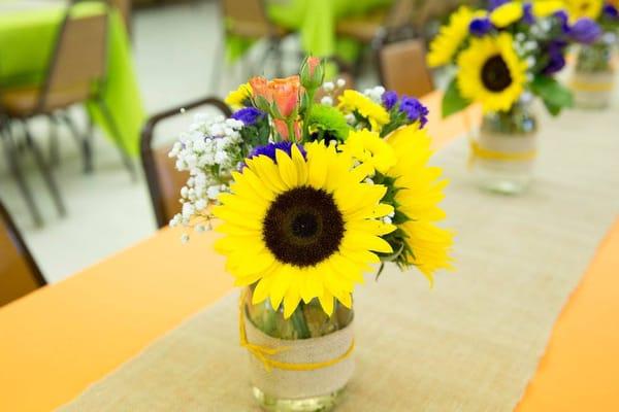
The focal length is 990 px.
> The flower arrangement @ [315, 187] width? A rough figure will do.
about 0.22 meters
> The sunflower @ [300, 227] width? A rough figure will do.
about 0.14 meters
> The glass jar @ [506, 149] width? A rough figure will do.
about 0.09 meters
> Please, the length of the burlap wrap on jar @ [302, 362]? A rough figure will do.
about 0.09 meters
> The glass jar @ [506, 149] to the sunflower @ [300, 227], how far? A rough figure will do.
about 0.63 meters
